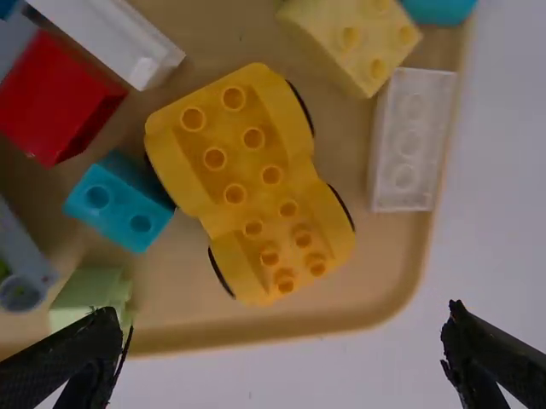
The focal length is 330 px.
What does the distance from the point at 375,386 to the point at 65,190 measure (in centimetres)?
21.3

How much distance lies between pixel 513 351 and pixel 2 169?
176 mm

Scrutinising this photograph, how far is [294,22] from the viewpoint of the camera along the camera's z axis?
126mm

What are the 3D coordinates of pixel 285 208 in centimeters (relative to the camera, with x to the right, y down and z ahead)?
(0.2, 0.0, 13.8)

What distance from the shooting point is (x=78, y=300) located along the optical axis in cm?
12.8

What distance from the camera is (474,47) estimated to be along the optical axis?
16.2cm

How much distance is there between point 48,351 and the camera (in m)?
0.067

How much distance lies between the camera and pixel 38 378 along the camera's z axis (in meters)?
0.063

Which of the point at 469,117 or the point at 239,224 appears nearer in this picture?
the point at 239,224

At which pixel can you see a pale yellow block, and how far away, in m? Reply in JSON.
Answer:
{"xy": [354, 38], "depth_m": 0.124}

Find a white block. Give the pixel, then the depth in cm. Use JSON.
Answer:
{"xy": [414, 141], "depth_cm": 15.4}

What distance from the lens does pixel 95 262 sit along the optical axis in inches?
5.90

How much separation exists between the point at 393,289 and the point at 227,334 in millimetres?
96

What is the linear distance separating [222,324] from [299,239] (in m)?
0.068

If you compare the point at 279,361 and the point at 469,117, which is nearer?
the point at 469,117

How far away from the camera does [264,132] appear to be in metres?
0.125

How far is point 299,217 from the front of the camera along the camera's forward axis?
0.141m

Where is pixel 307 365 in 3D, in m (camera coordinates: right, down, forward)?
(0.016, 0.094, 0.198)

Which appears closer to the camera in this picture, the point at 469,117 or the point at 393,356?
the point at 469,117

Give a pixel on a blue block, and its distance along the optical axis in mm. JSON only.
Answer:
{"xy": [120, 202], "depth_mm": 116}
